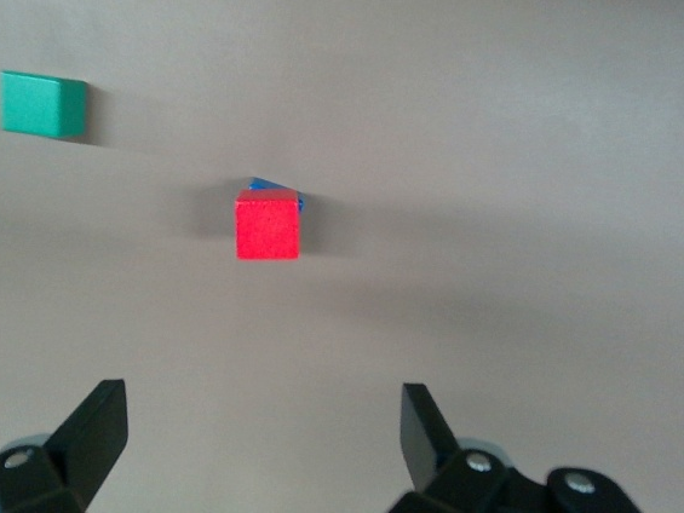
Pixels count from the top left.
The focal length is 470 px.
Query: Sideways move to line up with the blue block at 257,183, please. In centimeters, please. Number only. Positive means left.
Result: 2.7
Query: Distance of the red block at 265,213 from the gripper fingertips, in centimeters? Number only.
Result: 21.6
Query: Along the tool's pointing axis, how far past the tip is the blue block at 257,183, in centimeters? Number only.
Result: 29.1
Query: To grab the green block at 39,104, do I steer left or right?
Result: left
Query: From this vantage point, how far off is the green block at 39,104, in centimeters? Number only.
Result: 38.7
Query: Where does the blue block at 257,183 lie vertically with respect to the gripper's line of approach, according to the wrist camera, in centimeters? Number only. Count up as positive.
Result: 6.6
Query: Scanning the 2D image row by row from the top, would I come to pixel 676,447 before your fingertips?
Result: no
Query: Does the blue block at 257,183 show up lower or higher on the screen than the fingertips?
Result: higher
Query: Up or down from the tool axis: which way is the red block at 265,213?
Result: up
